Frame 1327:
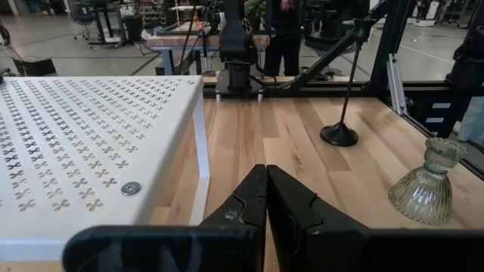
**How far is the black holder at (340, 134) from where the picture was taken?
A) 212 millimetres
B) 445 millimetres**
B

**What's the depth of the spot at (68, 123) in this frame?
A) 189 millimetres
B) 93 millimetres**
A

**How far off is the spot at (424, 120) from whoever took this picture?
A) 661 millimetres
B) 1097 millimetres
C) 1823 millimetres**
A

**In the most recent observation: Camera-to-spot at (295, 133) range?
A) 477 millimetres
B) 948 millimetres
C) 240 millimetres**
A

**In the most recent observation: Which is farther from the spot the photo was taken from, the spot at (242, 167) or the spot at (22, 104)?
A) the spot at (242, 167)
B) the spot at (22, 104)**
A

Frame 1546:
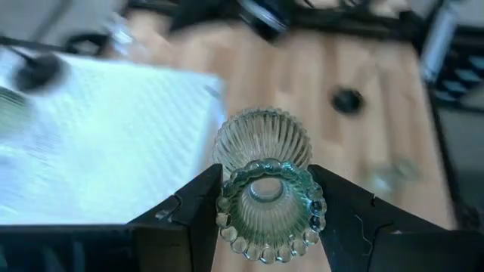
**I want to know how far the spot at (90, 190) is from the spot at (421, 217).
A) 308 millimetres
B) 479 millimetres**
B

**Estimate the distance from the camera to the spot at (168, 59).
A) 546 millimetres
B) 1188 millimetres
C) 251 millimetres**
A

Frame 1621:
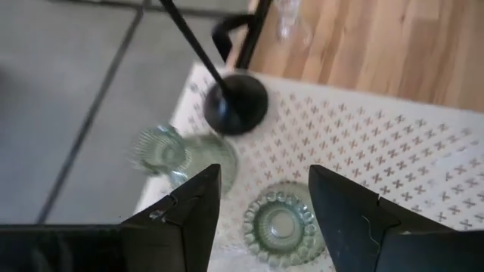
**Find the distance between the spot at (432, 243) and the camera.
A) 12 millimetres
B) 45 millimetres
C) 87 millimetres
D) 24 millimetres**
B

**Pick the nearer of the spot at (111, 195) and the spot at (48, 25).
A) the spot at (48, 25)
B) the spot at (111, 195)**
B

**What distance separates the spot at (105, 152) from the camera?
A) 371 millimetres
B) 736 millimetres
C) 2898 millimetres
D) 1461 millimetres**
D

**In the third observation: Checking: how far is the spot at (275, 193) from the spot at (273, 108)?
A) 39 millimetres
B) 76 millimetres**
B

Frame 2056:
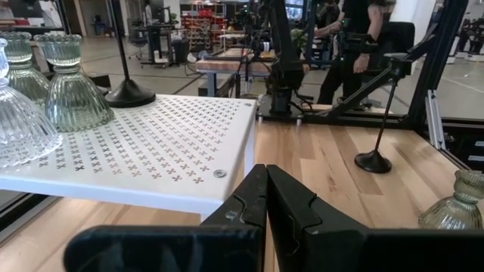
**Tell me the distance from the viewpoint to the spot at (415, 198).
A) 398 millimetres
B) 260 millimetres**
A

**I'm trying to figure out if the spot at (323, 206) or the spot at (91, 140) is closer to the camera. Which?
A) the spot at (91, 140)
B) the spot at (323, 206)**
B

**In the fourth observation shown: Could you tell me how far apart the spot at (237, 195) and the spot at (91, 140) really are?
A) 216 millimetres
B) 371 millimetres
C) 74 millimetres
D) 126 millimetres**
A

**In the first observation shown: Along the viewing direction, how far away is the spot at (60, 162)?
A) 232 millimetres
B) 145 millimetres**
B

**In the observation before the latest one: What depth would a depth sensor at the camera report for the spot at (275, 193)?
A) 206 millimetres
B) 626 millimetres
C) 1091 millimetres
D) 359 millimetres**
A

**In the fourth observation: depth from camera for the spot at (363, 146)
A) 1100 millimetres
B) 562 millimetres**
B

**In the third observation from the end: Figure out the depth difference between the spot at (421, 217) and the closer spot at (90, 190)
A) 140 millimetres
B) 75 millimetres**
A

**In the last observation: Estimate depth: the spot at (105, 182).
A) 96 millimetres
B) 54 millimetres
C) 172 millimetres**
C

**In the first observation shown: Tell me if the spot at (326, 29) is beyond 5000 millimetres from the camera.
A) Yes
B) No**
B

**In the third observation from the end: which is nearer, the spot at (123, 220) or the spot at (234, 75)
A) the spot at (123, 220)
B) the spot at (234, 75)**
A

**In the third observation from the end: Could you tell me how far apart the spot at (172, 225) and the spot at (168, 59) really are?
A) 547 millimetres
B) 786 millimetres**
A

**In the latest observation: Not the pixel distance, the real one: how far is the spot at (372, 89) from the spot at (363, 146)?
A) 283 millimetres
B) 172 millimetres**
B

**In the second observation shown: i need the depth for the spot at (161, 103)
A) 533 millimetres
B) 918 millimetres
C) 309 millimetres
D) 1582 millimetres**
C

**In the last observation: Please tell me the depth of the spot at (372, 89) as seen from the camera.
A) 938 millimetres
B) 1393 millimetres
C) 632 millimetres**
C

